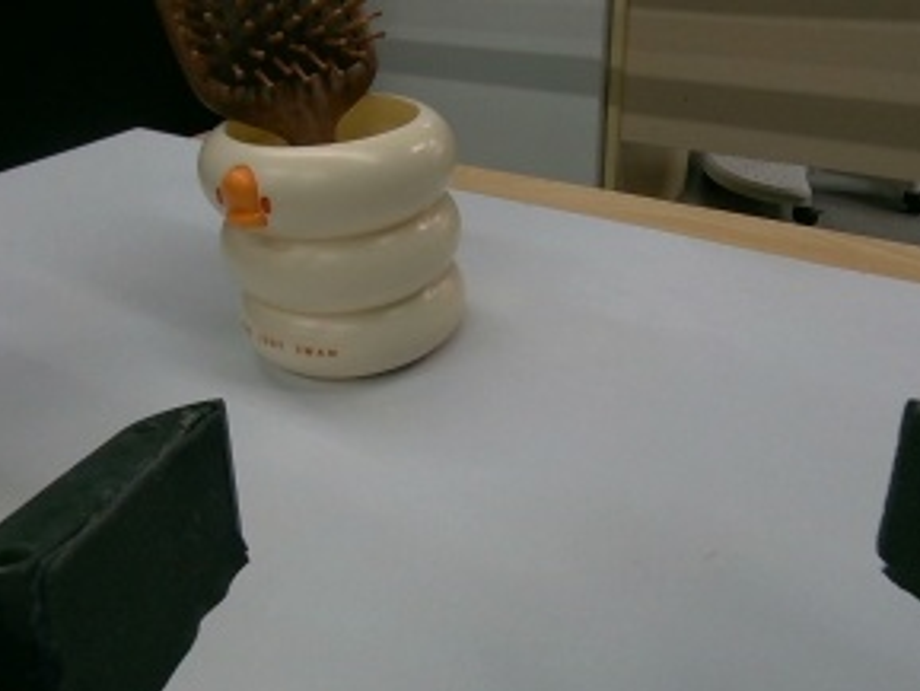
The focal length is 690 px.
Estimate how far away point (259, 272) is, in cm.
27.0
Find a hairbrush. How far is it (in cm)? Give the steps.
Position in the image: (278, 65)
Edges: (186, 73), (374, 73)
Size in the image = 374 - 186 = 188 px
Physical size ≈ 7.3 cm
Depth = focal length · physical size / size in the image = 690 · 7.3 / 188 = 26.8 cm
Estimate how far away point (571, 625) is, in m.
0.199
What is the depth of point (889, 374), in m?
0.290
